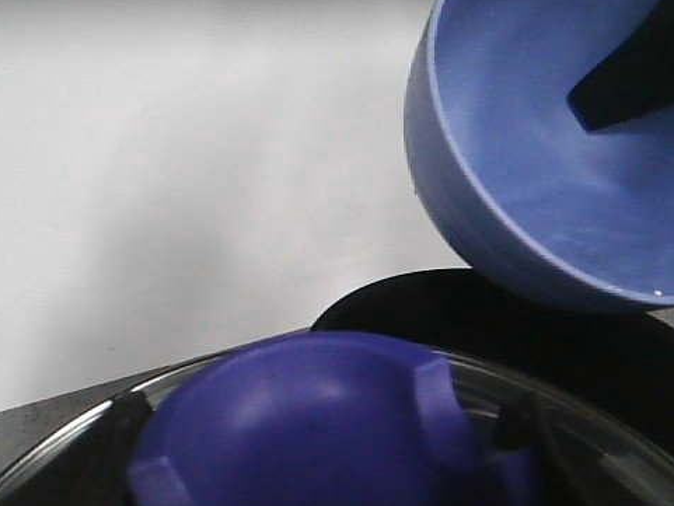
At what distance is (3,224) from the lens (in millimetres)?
406

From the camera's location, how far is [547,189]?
30.3cm

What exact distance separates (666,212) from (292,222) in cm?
27.4

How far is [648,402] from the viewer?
1.029 ft

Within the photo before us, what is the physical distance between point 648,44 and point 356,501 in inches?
10.01

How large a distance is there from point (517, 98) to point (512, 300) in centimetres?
10.0

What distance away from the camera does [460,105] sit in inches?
11.72

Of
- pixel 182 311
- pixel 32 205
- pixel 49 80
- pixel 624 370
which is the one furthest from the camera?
pixel 182 311

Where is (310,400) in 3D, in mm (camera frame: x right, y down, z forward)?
(-4, 22, 103)

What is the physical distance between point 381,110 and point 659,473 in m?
0.361

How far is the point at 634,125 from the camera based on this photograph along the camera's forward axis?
0.307 metres

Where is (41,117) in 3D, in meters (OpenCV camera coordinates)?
(-0.167, -0.077, 0.391)

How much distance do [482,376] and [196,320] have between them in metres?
0.320

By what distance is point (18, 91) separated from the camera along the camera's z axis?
1.246 feet

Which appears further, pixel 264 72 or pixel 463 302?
pixel 264 72

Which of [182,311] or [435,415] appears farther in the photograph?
[182,311]

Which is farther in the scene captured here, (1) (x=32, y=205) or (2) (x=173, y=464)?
(1) (x=32, y=205)

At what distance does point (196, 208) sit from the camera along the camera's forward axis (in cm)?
46.2

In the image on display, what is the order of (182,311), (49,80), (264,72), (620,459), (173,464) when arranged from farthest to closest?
(182,311) → (264,72) → (49,80) → (620,459) → (173,464)

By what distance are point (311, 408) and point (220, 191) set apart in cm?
37.6

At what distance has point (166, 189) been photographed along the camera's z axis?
0.446 m

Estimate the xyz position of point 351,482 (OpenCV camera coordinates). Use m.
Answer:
(0.002, 0.032, 0.098)

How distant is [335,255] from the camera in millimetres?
536
